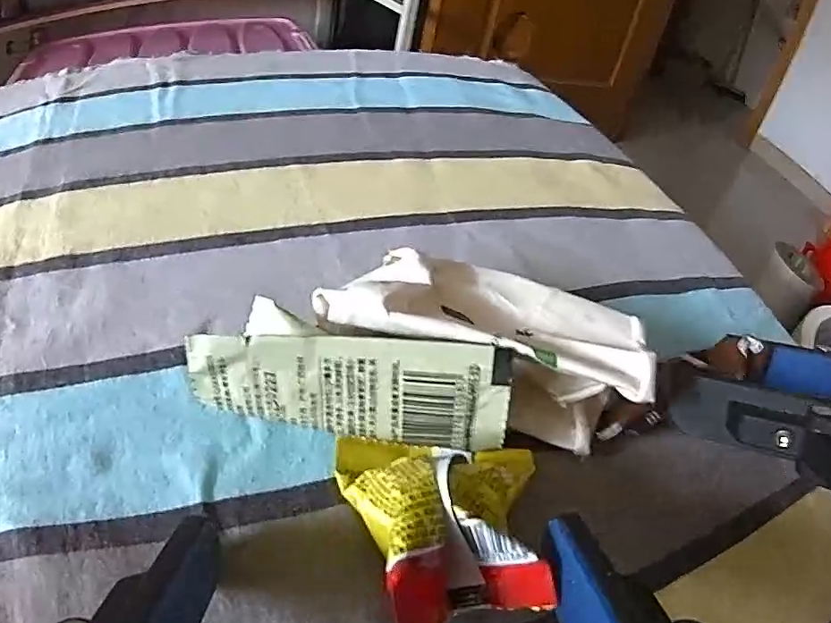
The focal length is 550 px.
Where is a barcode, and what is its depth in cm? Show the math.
Position in the image: (432, 402)
Opposite edges: (401, 408), (468, 409)
Size in the image = √((468 - 401)² + (409 - 408)²) = 67 px
Actual size ≈ 1.6 cm
Depth = focal length × actual size / size in the image = 550 × 1.6 / 67 = 13.1 cm
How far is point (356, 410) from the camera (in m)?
0.14
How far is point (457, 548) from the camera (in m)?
0.11
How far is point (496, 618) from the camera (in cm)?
12.0
